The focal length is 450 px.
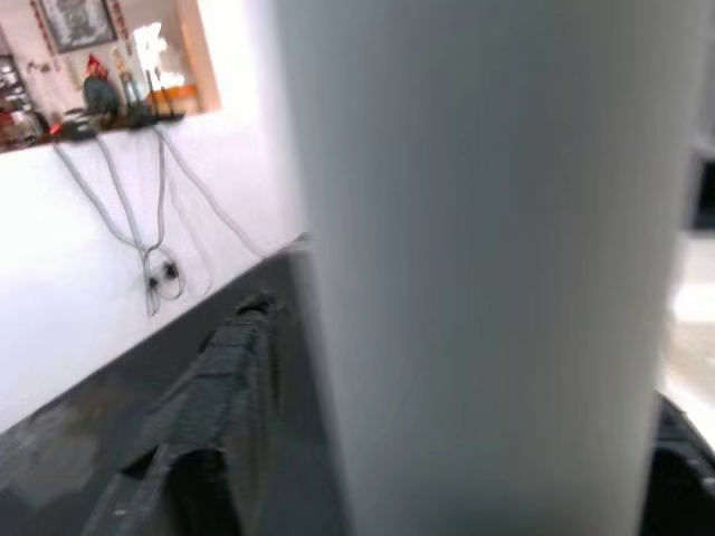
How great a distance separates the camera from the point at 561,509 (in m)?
0.061

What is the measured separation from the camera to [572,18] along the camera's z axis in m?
0.043

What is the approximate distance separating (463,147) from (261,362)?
0.164ft

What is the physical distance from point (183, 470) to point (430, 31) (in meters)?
0.062

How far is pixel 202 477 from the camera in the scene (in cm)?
6.1

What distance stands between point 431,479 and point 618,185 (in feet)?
0.149

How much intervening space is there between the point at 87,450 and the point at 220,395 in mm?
318

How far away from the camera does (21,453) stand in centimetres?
31.7

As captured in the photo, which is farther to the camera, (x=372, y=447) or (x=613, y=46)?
(x=372, y=447)

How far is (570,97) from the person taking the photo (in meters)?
0.045

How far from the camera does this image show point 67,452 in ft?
1.024

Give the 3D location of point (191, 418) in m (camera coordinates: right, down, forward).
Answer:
(-0.024, 0.022, 0.063)

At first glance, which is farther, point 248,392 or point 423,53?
point 248,392

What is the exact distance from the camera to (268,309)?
92 mm

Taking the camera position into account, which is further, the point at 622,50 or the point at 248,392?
the point at 248,392

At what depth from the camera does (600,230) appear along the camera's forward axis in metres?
0.049

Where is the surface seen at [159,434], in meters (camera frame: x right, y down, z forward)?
(-0.028, 0.024, 0.062)

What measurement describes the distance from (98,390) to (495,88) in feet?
1.360

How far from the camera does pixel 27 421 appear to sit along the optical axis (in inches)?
13.61

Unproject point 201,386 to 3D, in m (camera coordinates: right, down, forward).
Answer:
(-0.024, 0.019, 0.069)
